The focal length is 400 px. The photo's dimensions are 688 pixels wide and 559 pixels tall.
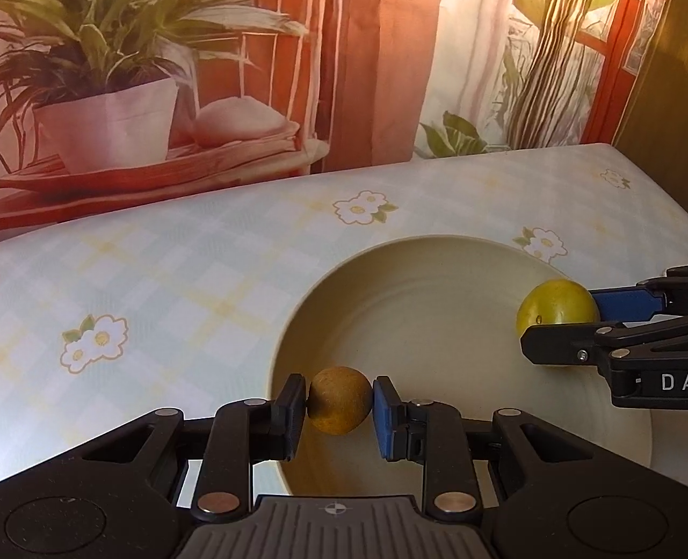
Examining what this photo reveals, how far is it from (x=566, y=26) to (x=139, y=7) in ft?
1.508

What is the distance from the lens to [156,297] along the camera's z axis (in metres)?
0.222

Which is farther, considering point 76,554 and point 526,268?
point 526,268

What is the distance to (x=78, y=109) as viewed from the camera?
0.931ft

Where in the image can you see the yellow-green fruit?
[556, 305]

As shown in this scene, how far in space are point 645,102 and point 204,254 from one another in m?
0.666

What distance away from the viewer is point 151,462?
6.6cm

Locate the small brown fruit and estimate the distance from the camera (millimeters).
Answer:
(339, 400), 138 millimeters

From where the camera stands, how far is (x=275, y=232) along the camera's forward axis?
267 mm

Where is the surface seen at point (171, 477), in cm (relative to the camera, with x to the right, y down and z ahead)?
(-3.8, 4.3, 7.4)

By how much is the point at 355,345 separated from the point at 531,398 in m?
0.099

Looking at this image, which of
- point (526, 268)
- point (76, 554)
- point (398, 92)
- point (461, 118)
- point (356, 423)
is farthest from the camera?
point (461, 118)

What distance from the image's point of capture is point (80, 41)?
0.782 ft

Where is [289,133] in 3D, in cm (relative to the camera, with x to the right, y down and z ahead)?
(-5.5, -14.6, 38.2)

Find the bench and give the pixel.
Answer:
(156, 178)

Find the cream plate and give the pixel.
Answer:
(430, 269)

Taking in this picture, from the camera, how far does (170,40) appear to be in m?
0.268

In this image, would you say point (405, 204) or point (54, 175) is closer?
point (405, 204)

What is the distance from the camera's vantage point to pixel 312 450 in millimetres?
155

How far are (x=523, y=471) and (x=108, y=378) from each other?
200 mm

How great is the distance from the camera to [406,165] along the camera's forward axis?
35.3cm
